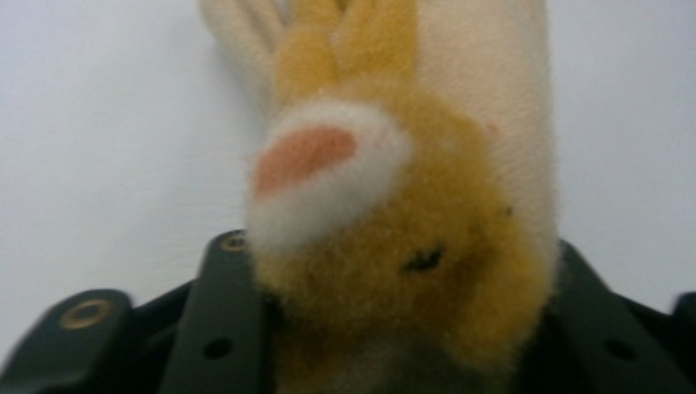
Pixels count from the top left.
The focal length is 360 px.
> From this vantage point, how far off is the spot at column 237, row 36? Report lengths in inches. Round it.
I'd estimate 4 inches.
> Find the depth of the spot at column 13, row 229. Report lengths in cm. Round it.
That's 12 centimetres.
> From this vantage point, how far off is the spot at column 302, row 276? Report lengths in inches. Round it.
The camera is 3 inches from the spot at column 302, row 276.
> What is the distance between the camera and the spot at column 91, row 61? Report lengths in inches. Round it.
5 inches from the camera.
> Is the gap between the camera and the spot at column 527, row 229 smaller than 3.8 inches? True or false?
true
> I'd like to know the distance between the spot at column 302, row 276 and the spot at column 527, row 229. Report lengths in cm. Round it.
About 4 centimetres apart.
